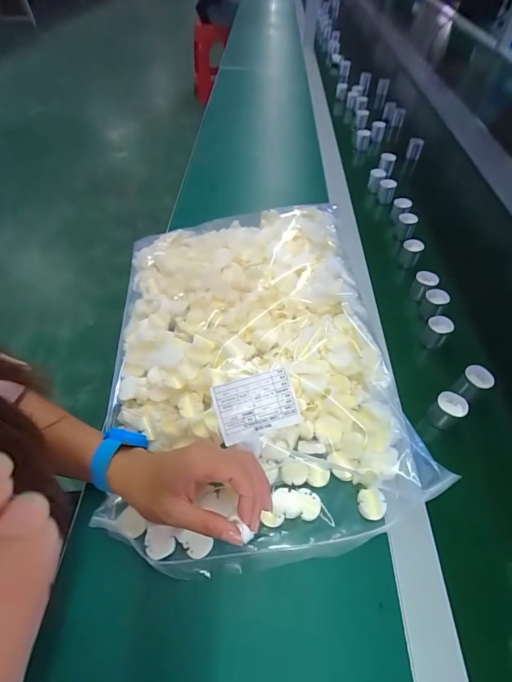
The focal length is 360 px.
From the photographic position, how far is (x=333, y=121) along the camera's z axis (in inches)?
47.42

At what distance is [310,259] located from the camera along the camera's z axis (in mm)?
428

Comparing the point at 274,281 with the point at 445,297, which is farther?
the point at 445,297

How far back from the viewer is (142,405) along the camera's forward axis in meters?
0.385

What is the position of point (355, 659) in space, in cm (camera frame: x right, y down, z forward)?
(9.4, 30.2, 34.1)

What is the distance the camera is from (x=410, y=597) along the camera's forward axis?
302 millimetres

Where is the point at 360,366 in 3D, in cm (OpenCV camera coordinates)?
(11.4, 2.8, 39.1)

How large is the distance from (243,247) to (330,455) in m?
0.278

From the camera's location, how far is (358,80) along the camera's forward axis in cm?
110.2

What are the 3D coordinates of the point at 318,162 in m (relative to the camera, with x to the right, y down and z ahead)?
(0.206, -0.589, 1.182)

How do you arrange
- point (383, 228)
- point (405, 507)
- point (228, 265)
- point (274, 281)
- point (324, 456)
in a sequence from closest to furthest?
point (405, 507)
point (324, 456)
point (274, 281)
point (228, 265)
point (383, 228)

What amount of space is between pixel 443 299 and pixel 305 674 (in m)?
0.453

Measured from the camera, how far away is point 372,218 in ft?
2.489

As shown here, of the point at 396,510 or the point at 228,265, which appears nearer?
the point at 396,510

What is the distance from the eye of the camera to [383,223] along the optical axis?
2.315 feet

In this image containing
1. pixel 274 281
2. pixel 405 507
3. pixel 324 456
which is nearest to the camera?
pixel 405 507

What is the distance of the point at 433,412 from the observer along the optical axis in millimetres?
406

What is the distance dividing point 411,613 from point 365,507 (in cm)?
8.4

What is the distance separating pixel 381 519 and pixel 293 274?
10.65 inches

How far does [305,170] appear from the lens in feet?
4.215

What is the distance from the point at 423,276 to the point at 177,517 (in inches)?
17.84

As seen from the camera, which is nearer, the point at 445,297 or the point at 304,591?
the point at 304,591

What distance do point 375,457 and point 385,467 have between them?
0.042 ft
